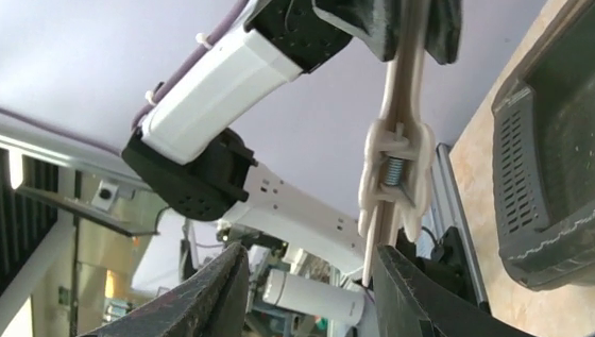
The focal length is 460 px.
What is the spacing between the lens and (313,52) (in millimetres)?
325

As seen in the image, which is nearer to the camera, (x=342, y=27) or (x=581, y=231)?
(x=342, y=27)

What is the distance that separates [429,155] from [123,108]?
804 mm

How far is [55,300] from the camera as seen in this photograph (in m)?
4.340

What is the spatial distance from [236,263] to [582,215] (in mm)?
285

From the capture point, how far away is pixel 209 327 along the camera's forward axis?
94 mm

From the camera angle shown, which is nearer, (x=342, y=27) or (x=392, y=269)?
(x=392, y=269)

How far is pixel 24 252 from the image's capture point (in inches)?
164.39

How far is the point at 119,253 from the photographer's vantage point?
4283 millimetres

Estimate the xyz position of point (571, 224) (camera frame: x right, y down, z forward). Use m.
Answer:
(0.201, 0.041, 0.321)

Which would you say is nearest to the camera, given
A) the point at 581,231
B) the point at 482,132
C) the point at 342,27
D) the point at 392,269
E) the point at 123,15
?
the point at 392,269

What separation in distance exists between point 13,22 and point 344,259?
66.6cm

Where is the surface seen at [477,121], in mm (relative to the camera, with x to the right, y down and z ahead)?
(293, -76, 732)

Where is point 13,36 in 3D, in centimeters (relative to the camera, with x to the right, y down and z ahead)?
(-47.3, -21.9, 80.0)

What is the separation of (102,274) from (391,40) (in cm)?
470.1

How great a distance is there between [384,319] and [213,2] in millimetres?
696

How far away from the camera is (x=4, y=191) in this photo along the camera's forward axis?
364.7 centimetres

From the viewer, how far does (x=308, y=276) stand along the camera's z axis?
3.152 ft

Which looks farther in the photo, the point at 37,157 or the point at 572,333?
the point at 37,157

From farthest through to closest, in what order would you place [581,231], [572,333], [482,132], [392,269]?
[482,132] → [572,333] → [581,231] → [392,269]

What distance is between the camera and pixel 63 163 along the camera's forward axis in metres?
0.917

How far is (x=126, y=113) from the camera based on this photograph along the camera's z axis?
0.871 meters

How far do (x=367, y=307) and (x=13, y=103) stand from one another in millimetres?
788
